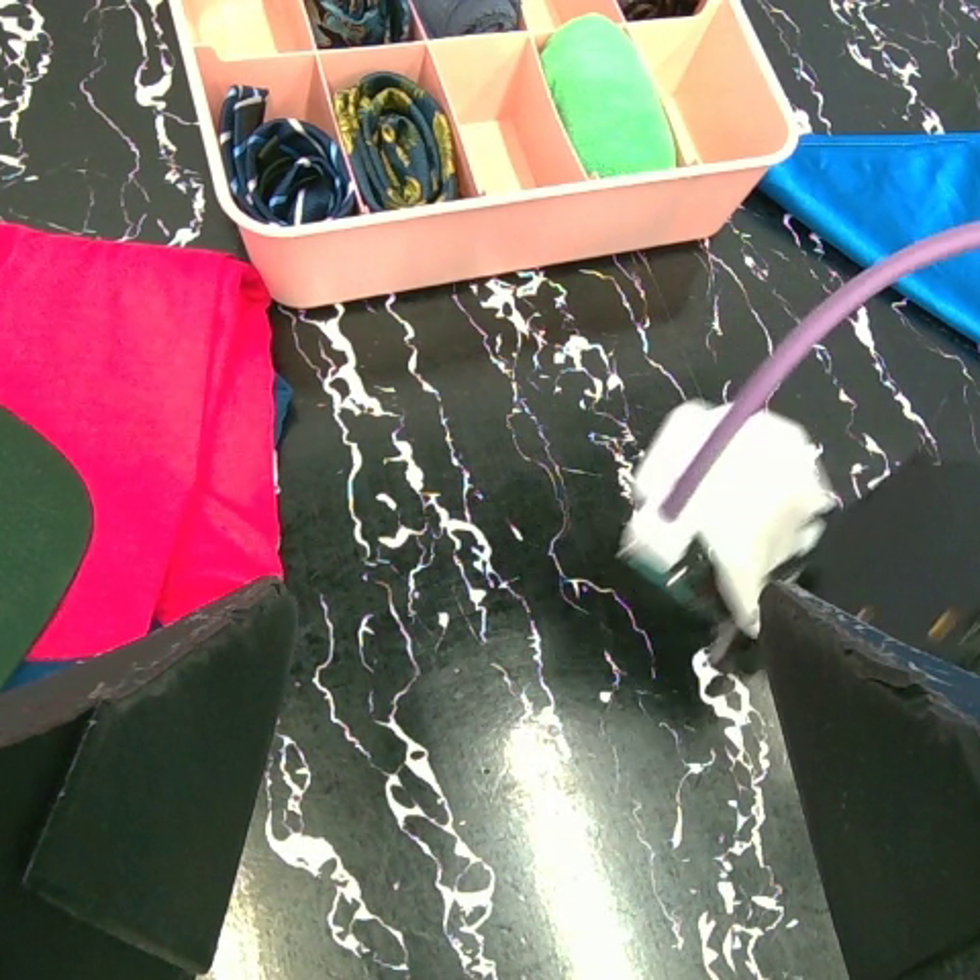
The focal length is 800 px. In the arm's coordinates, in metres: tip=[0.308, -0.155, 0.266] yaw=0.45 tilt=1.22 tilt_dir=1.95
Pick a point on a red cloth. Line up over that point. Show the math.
Red cloth: pixel (127, 352)
Where the gripper would land: (433, 712)
Gap right in the image ~ -0.157 m
Gap up in the image ~ 0.156 m
Image right, in the arm's axes = (cos(yaw), sin(yaw)) = (cos(0.45), sin(0.45)) = (0.900, 0.435)
Image up, in the arm's axes = (-sin(yaw), cos(yaw)) = (-0.435, 0.900)
Move = gap right * image right + gap up * image up = -0.157 * (0.900, 0.435) + 0.156 * (-0.435, 0.900) = (-0.209, 0.072) m
New position = tip + move = (0.308, -0.155) + (-0.209, 0.072) = (0.099, -0.083) m
Length of the move = sqrt((-0.209)**2 + 0.072**2) = 0.221 m
Lined up to begin with (within 0.02 m)? 0.221 >= 0.02, so no
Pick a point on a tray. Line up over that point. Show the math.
Tray: pixel (531, 213)
Where the gripper would land: (433, 712)
Gap right in the image ~ 0.029 m
Gap up in the image ~ 0.239 m
Image right, in the arm's axes = (cos(yaw), sin(yaw)) = (cos(0.45), sin(0.45)) = (0.900, 0.435)
Image up, in the arm's axes = (-sin(yaw), cos(yaw)) = (-0.435, 0.900)
Move = gap right * image right + gap up * image up = 0.029 * (0.900, 0.435) + 0.239 * (-0.435, 0.900) = (-0.078, 0.228) m
New position = tip + move = (0.308, -0.155) + (-0.078, 0.228) = (0.230, 0.073) m
Length of the move = sqrt((-0.078)**2 + 0.228**2) = 0.241 m
Lined up to begin with (within 0.02 m)? 0.241 >= 0.02, so no
